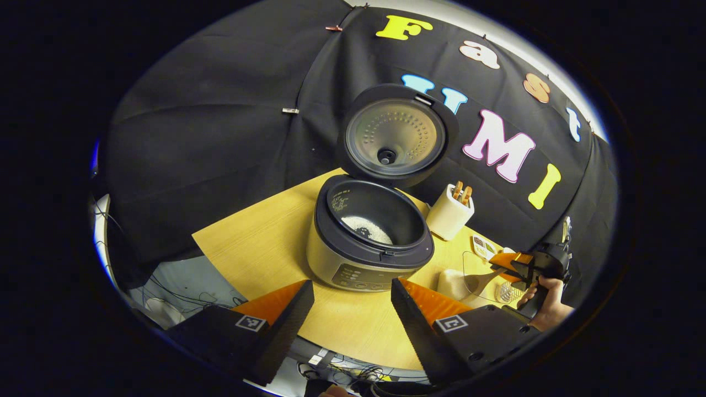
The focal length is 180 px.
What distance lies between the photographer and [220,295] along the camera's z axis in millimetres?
197

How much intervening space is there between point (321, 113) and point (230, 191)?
2.204 ft

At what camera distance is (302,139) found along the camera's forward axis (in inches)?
36.31

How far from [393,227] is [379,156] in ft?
0.629

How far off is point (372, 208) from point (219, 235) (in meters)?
0.379

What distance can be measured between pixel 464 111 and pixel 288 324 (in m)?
0.969

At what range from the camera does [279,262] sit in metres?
0.324

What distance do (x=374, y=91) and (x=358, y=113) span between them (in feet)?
0.199

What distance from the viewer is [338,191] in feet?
1.208

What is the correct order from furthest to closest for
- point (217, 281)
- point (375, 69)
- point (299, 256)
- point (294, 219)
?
point (375, 69) > point (294, 219) > point (299, 256) > point (217, 281)

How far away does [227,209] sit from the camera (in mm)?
772

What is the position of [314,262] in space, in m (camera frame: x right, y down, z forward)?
(-0.065, 0.118, 0.274)

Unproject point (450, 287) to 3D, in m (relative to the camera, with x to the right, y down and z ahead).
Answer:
(0.236, 0.238, 0.330)

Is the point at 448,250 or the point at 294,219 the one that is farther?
the point at 448,250

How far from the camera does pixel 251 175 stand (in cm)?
83.1

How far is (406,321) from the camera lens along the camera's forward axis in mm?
92

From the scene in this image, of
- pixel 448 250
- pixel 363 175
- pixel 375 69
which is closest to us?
pixel 363 175

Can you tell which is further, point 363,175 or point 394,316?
point 363,175

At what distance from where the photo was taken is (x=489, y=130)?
1.940 feet

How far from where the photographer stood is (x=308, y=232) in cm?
42.9

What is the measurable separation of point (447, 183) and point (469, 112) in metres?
0.432

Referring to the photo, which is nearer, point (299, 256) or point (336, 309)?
point (336, 309)

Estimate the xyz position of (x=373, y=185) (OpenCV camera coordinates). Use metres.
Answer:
(0.046, -0.041, 0.406)
